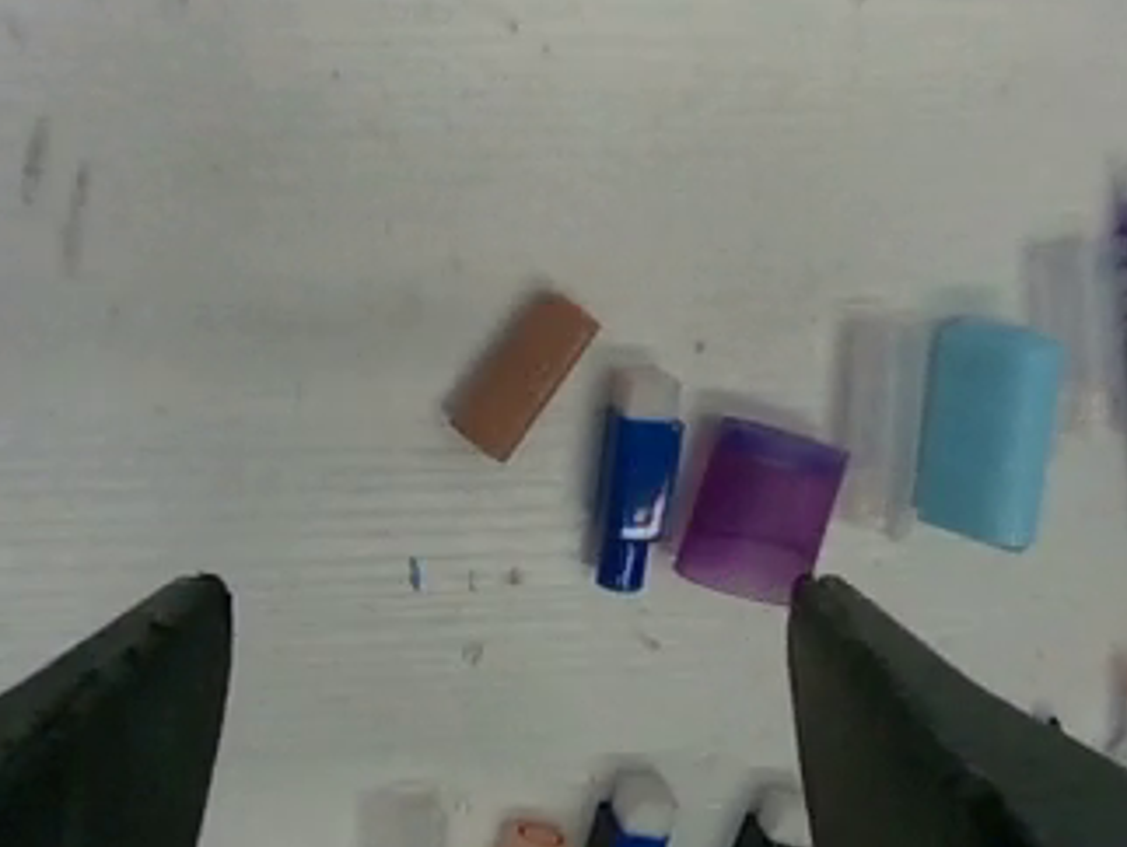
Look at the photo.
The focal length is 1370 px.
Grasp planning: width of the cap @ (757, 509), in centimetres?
About 2.5 centimetres.
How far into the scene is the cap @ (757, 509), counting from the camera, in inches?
About 9.8 inches.
